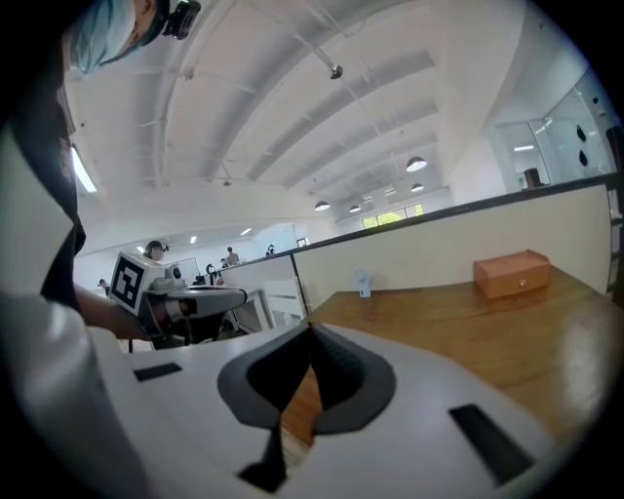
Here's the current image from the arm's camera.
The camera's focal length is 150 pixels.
what depth is point (274,187) at -> 4.65 meters
Depth to point (213,214), please. -> 3.41 meters
I'd like to know the distance between point (267,323) and point (213,214). -> 3.50 meters
Camera-to-point (266,282) range? -> 1.02 meters
How far back is point (310,178) relative to point (256,175), as seen by the camera? -> 0.88 meters
Find the distance between point (307,177) and the camera. -> 4.67 meters
So how far away from us is point (267,323) in this picture? -> 1.30 meters
